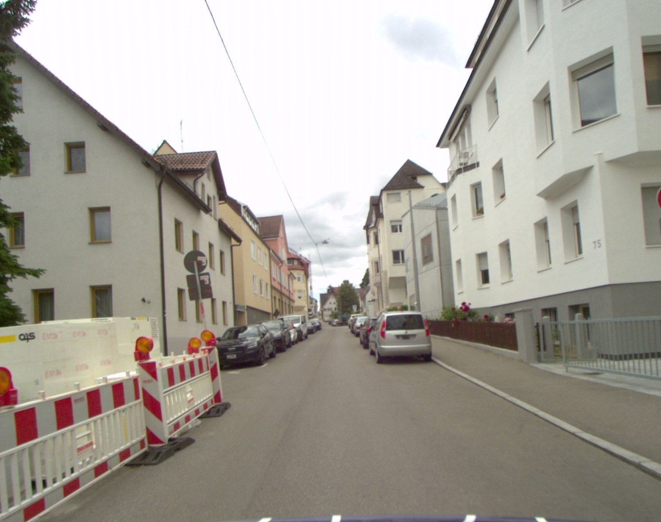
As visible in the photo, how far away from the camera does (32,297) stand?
48.3ft

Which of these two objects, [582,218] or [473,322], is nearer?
[582,218]

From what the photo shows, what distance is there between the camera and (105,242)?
49.4ft

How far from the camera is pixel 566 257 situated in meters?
11.4

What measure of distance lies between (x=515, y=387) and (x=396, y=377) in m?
2.92

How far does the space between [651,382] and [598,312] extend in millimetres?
2993

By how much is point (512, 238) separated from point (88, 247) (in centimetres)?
1558

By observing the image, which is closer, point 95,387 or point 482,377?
point 95,387

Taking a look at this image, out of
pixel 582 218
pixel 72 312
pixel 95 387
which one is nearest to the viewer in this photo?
pixel 95 387

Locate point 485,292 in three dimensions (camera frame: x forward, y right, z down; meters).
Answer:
(17.36, 6.86, 1.45)

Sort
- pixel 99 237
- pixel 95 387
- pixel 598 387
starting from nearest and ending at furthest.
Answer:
pixel 95 387 → pixel 598 387 → pixel 99 237

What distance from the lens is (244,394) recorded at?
8.98 m

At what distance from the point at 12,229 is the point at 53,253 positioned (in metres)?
6.36

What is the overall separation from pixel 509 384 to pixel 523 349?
232 centimetres

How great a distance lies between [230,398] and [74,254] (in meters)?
9.98

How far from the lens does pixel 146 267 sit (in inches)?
578

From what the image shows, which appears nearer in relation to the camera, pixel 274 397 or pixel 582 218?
pixel 274 397

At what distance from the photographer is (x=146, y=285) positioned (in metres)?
14.5

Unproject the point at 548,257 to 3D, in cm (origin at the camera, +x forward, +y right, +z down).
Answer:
(1298, 713, -5)

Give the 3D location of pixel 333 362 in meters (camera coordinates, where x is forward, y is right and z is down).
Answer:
(13.62, 0.12, 3.60)

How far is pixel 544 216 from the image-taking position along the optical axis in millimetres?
12509

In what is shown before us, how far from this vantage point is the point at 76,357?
4.66 metres

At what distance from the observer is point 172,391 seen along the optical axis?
5260mm
